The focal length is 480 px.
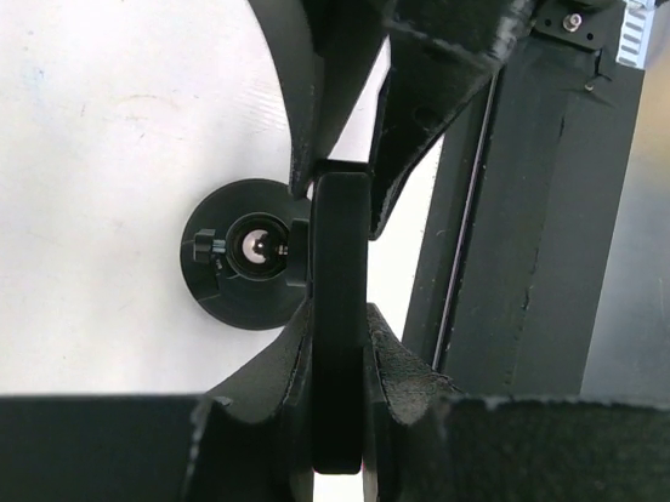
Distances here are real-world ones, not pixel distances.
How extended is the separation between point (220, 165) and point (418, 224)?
0.527ft

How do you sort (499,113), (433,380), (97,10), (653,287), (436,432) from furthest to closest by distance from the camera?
(653,287)
(499,113)
(97,10)
(433,380)
(436,432)

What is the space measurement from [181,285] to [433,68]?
28.1 centimetres

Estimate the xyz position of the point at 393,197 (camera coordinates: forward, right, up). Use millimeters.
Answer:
(169, 21, 19)

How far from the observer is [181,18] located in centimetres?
35.1

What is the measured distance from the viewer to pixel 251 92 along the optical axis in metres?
0.359

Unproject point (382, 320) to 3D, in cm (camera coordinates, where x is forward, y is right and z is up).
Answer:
(12.4, 1.3, -1.8)

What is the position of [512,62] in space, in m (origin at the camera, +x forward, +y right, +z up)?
(0.394, 0.148, 0.157)

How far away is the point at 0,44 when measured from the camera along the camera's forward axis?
0.330 metres

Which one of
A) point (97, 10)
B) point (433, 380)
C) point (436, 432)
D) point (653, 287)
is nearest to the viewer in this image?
point (436, 432)

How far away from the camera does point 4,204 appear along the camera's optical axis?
33.1 cm

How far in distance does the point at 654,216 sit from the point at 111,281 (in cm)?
45.8

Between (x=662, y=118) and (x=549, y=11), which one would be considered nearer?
(x=549, y=11)

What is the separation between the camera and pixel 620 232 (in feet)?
1.353

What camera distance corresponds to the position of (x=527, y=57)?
0.395m

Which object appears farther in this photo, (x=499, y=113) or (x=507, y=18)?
(x=499, y=113)

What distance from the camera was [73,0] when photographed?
1.109ft

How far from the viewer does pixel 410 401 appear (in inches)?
2.86

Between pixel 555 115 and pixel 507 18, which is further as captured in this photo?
pixel 555 115

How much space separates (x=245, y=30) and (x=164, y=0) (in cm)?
6.1

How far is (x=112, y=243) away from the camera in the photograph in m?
0.343

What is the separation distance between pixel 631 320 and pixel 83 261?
1.489 ft

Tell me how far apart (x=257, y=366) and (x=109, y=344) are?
293 millimetres
